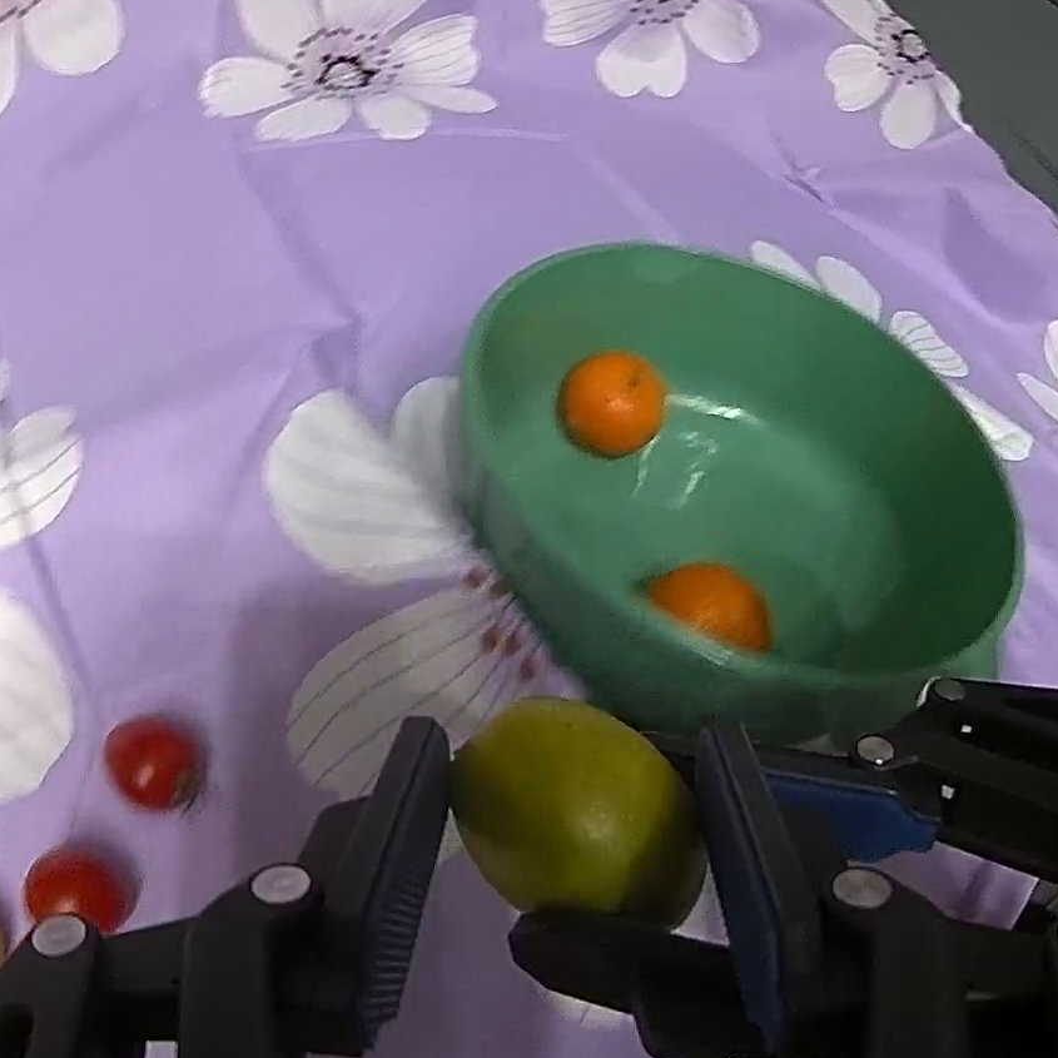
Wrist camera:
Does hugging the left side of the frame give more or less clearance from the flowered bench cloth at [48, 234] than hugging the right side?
Less.

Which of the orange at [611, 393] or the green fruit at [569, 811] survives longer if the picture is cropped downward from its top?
The green fruit.

